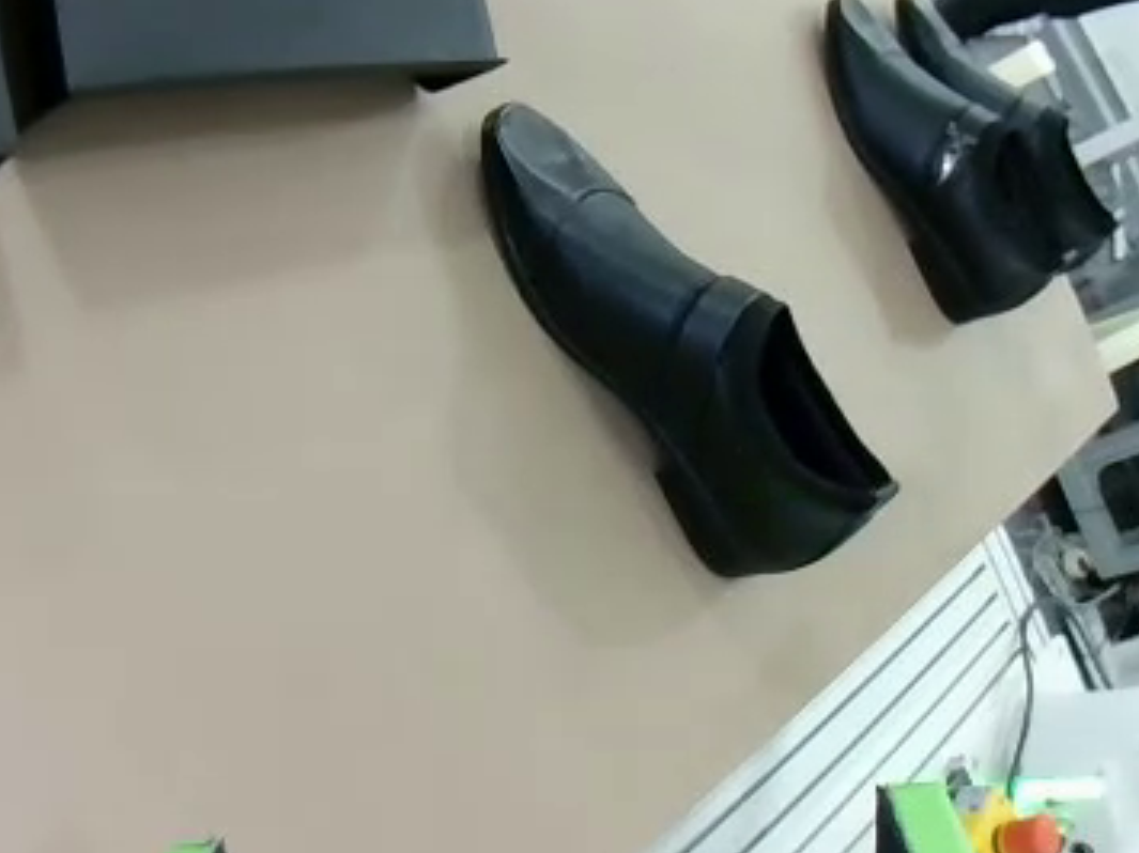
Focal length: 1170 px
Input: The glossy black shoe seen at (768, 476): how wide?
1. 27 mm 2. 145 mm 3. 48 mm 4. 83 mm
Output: 4.
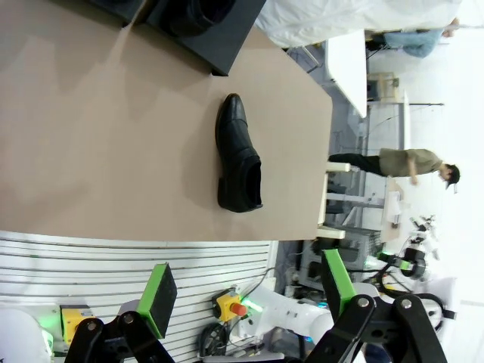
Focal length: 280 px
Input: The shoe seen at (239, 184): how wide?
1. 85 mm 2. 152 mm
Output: 1.
